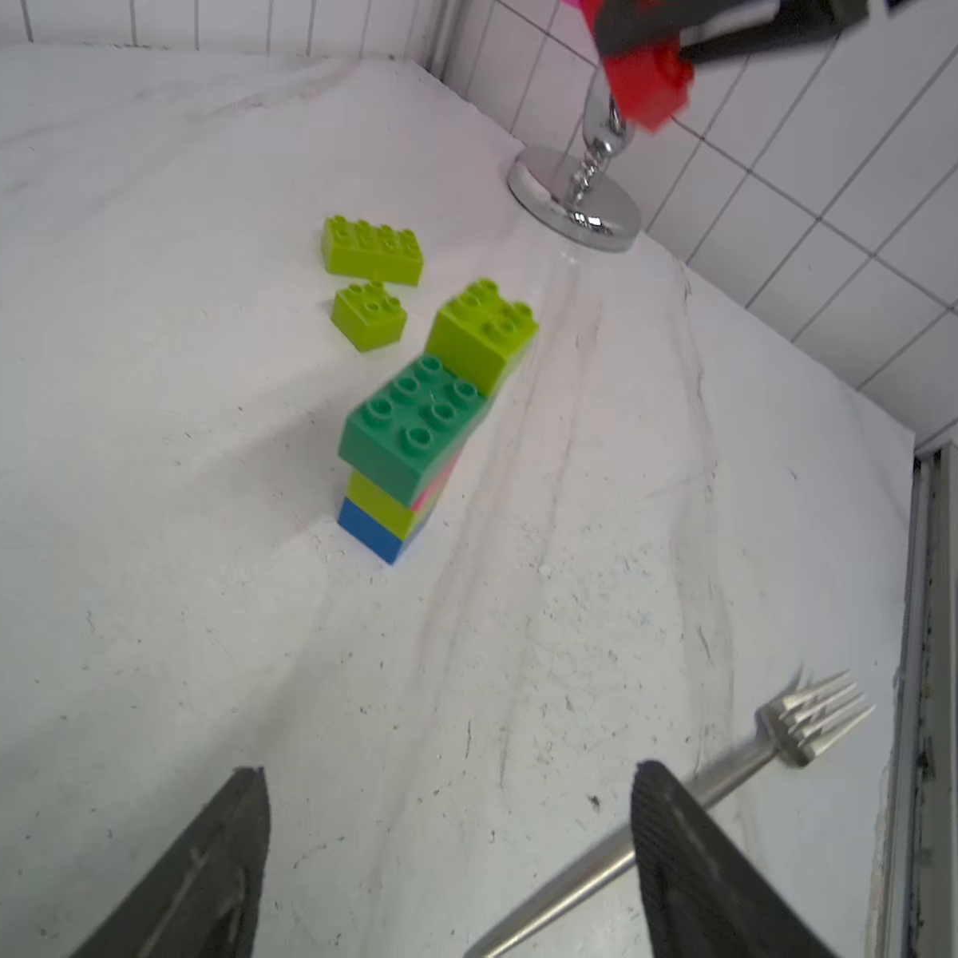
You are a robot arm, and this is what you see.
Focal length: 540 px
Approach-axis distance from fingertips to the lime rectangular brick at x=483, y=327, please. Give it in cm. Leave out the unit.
13.8
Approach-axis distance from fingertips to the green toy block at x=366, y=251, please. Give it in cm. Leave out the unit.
31.2
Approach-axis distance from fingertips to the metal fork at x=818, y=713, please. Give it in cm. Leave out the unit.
13.3
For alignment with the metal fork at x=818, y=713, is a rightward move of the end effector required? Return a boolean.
true
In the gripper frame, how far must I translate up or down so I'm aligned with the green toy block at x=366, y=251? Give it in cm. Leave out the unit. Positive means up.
5.5
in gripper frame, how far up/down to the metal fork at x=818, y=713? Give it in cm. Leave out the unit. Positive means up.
-13.6
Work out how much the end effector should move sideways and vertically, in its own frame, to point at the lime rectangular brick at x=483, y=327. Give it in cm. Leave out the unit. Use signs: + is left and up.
-1.7, 4.6
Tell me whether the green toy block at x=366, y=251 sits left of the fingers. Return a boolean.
true
